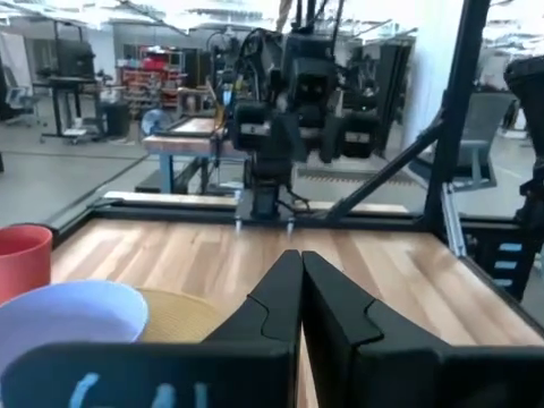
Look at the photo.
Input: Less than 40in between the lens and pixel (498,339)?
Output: Yes
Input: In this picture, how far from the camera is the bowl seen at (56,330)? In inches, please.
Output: I'd say 15.9in.
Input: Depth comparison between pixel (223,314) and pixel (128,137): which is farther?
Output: Pixel (128,137).
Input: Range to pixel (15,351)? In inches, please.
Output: Maybe 14.2in.
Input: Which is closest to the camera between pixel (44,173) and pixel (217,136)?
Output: Pixel (217,136), it seems.
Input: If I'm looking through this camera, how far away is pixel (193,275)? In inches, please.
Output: Pixel (193,275) sits about 23.8in away.
